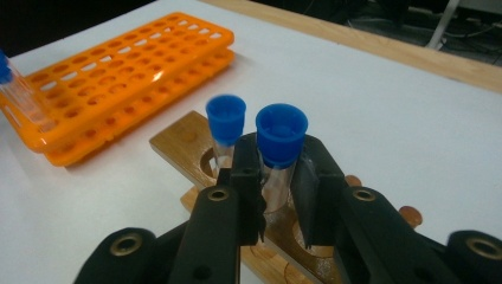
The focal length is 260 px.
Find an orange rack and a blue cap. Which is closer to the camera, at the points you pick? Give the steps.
Orange rack: pixel (109, 85), depth ≈ 26.0 cm
Blue cap: pixel (281, 120), depth ≈ 7.1 cm
Compare the depths: 7.1 < 26.0
Answer: blue cap
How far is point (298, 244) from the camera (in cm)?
8.9
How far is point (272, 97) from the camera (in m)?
0.304
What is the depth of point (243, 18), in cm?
45.7
